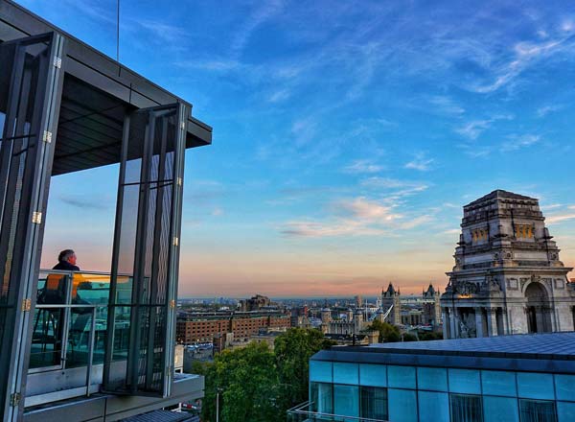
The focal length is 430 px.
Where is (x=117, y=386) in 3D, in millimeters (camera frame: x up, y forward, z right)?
(-3144, 7727, -3058)

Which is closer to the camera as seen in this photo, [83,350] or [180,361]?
[83,350]

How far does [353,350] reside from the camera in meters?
22.8

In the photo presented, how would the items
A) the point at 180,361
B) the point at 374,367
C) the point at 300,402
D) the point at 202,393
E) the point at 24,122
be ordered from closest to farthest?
the point at 24,122
the point at 202,393
the point at 374,367
the point at 300,402
the point at 180,361

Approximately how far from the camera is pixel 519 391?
18.4m

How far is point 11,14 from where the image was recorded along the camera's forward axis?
6441 millimetres

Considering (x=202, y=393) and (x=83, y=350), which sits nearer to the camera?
(x=83, y=350)

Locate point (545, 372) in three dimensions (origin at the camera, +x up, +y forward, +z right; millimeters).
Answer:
(-6797, 18094, 10872)

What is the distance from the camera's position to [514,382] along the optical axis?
18.6 metres

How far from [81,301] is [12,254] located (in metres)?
2.06

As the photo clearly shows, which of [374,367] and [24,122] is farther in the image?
[374,367]

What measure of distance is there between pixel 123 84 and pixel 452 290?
195 feet

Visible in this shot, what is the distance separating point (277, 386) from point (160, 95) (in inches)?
1325

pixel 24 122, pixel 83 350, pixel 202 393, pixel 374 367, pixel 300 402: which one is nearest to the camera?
pixel 24 122

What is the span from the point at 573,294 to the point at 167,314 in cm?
6179

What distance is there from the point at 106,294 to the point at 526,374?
58.9 feet

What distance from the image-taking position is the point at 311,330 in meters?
45.3

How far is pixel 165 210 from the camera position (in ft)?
27.6

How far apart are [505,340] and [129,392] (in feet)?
96.7

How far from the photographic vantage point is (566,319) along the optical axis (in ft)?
178

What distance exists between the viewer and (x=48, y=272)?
7.00 m

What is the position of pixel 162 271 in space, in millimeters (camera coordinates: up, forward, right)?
(-1156, 8164, -2375)

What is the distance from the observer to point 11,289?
18.8 ft
